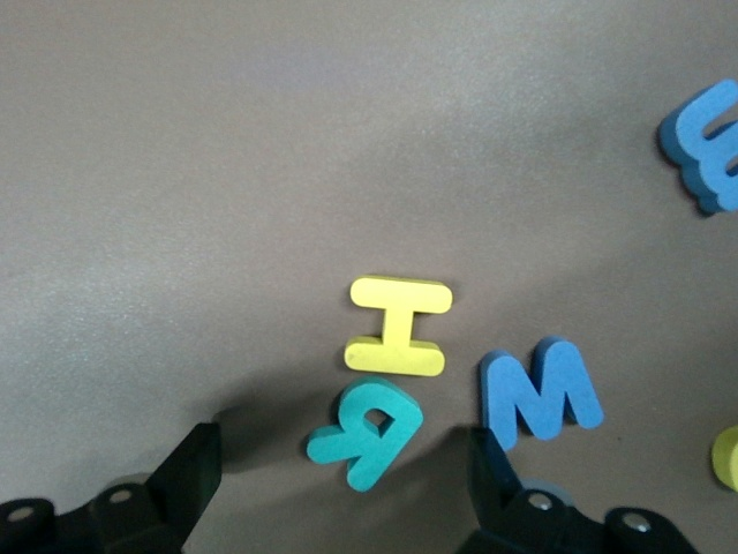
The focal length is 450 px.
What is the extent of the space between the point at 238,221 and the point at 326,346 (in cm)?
5.0

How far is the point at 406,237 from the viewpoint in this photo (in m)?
0.146

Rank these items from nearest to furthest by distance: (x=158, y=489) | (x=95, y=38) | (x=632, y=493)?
(x=158, y=489)
(x=95, y=38)
(x=632, y=493)

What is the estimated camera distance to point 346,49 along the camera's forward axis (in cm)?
13.9

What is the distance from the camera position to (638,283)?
0.150 m

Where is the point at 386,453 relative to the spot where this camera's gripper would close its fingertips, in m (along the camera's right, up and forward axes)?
(0.015, 0.006, -0.019)

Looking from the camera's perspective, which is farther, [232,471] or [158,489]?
[232,471]

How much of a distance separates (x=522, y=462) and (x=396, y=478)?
0.044 m

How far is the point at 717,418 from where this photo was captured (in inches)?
6.11

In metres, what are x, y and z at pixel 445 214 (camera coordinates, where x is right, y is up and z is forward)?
(0.024, 0.022, 0.145)

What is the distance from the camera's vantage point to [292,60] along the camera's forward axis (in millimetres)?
139

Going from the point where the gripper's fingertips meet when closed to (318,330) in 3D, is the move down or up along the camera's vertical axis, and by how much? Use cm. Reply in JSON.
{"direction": "up", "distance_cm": 4.6}

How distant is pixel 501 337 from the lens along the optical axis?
15.0cm

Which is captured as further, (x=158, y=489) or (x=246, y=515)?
(x=246, y=515)

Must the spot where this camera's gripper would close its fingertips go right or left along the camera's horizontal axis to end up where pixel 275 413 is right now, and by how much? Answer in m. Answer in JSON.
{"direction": "left", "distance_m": 0.022}

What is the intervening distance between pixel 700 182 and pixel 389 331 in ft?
0.362

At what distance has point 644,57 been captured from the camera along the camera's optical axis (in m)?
0.143

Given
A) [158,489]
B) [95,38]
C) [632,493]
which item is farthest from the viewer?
[632,493]

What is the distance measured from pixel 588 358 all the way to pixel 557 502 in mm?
61

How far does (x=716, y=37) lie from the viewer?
14.3 cm

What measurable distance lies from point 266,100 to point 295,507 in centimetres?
13.5

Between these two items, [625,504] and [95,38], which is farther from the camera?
[625,504]

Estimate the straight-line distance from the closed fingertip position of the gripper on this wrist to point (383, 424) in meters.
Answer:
0.025

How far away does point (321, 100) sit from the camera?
141 millimetres

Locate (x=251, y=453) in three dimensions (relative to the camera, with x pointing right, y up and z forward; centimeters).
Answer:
(-4.1, -5.8, 15.1)

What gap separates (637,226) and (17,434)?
0.217 metres

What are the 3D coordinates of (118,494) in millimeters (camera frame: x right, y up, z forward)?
(-60, -50, 105)
